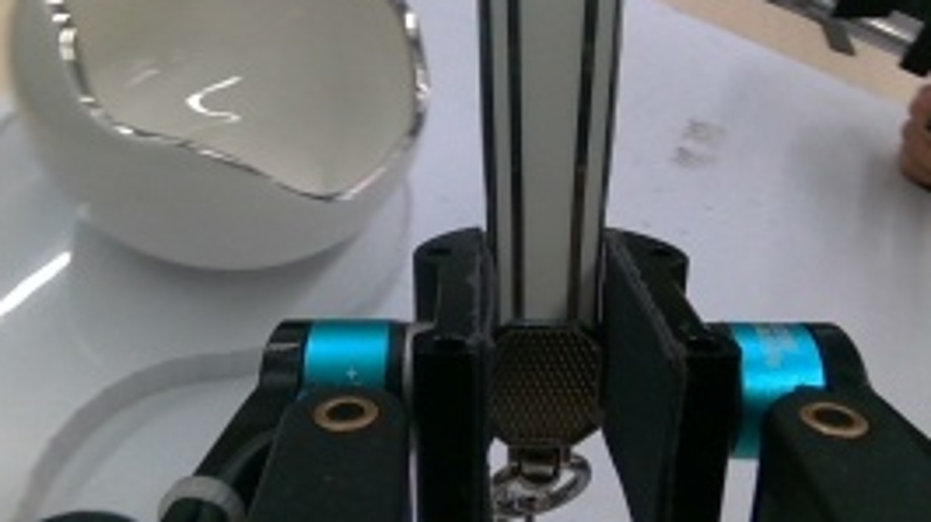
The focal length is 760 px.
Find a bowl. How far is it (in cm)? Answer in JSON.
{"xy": [218, 75], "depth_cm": 28.8}
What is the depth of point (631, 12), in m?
0.505
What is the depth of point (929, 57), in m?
0.412
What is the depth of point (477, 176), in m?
0.362
